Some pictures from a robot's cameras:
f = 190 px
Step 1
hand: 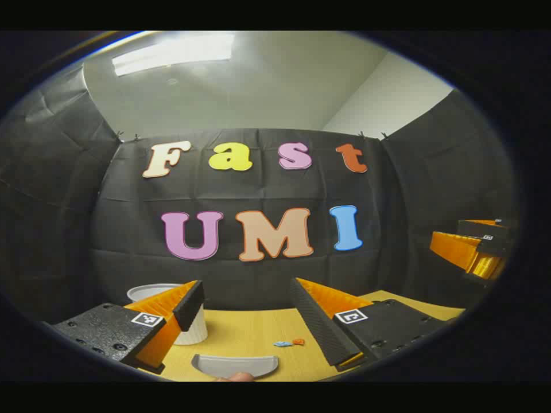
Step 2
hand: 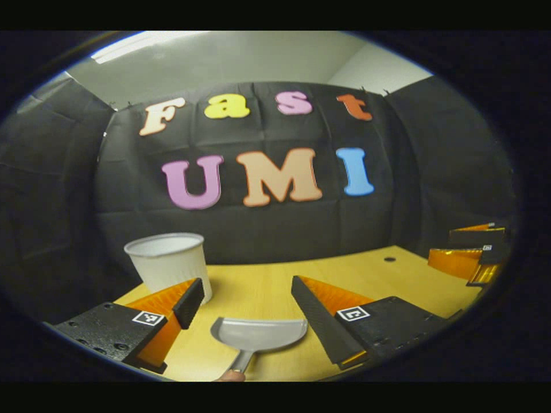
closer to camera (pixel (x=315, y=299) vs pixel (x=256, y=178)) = Pixel (x=315, y=299)
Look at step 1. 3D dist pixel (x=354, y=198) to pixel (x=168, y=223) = 709 millimetres
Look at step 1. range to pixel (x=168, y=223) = 541 millimetres
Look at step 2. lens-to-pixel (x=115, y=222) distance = 588 millimetres
